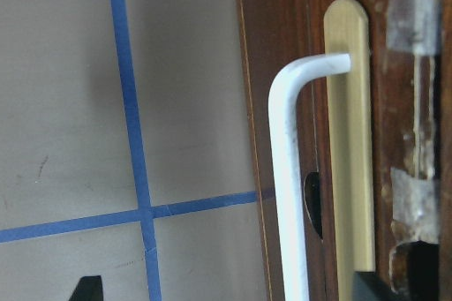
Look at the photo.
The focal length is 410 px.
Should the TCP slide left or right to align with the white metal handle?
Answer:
Right
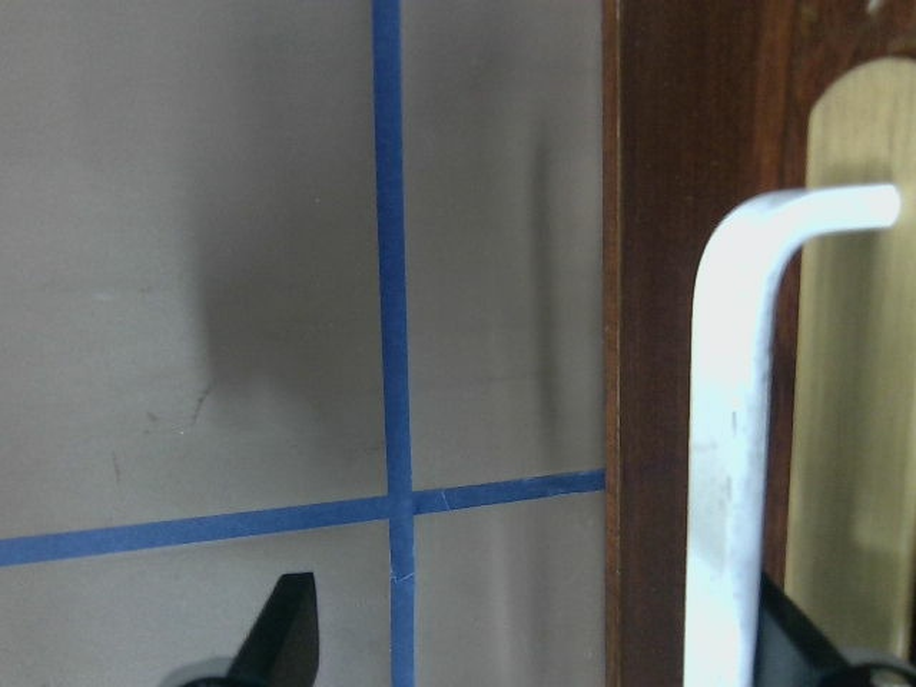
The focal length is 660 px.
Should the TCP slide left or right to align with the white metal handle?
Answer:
Right
